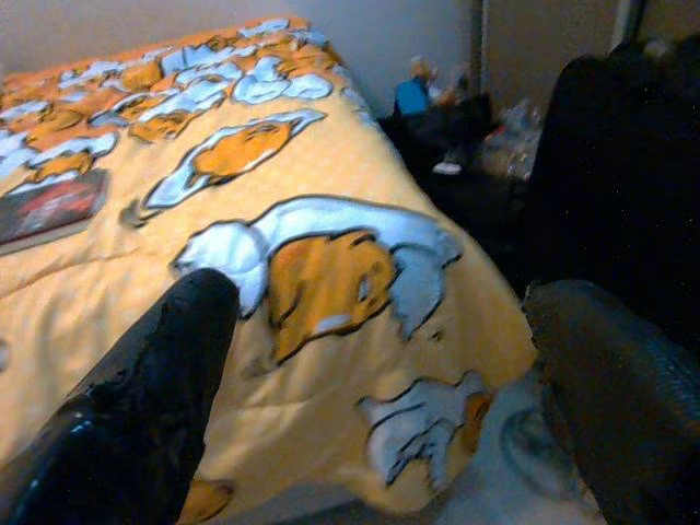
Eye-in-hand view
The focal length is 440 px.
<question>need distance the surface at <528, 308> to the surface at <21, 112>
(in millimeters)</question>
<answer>Estimated: 1238 millimeters.</answer>
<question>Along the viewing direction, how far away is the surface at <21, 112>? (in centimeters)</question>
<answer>The depth is 99.9 centimeters.</answer>
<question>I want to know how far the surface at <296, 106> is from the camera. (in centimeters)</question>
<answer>66.5 centimeters, roughly.</answer>
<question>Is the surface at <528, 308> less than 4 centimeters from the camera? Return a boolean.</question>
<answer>false</answer>
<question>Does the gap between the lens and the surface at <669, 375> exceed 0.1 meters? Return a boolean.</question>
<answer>false</answer>
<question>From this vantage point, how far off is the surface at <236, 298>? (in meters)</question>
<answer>0.103 meters from the camera.</answer>
